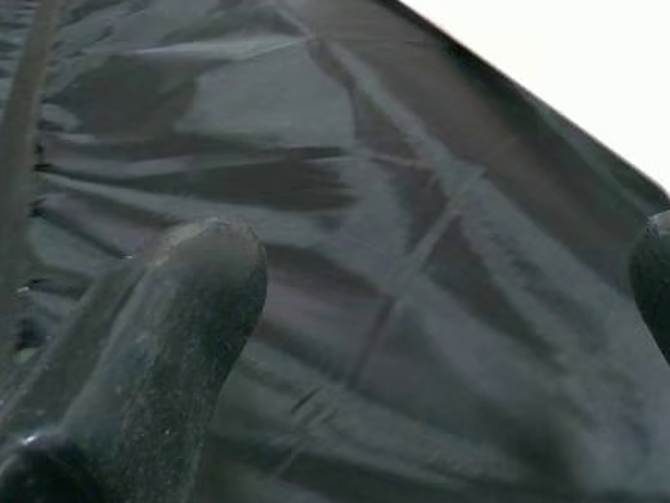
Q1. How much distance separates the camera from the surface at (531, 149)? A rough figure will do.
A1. 23 centimeters

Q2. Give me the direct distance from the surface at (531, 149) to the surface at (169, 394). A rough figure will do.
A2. 19 centimeters

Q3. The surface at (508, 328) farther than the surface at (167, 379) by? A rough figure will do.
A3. 8 centimeters

